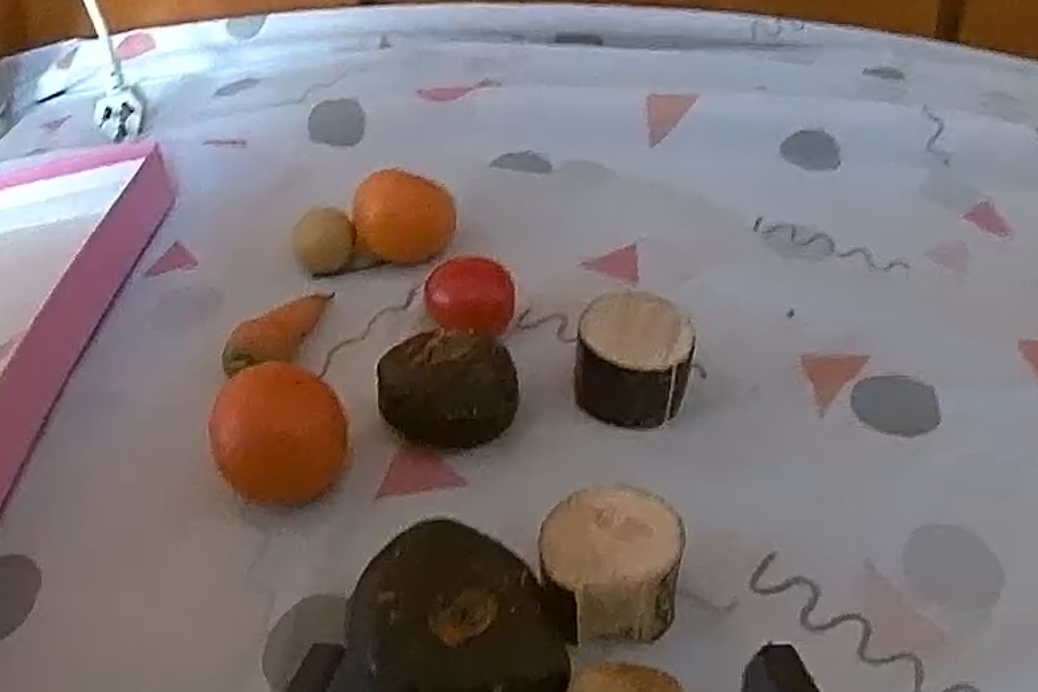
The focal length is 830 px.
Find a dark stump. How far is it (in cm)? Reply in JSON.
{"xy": [637, 358], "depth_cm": 23.0}
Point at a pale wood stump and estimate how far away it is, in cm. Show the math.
Position in the image: (617, 563)
Edges: (542, 576), (683, 558)
Apparent span = √((683 − 542)² + (576 − 558)²) = 142 px
True span ≈ 3.1 cm
Depth = focal length × true span / apparent span = 830 × 3.1 / 142 = 18.1 cm
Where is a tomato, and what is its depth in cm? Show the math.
Position in the image: (472, 294)
Edges: (421, 289), (517, 301)
Apparent span = √((517 − 421)² + (301 − 289)²) = 97 px
True span ≈ 3.2 cm
Depth = focal length × true span / apparent span = 830 × 3.2 / 97 = 27.4 cm
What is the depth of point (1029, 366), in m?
0.259
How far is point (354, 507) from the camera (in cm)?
22.0
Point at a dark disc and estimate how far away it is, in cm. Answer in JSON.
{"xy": [447, 384], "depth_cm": 22.8}
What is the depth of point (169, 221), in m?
0.336
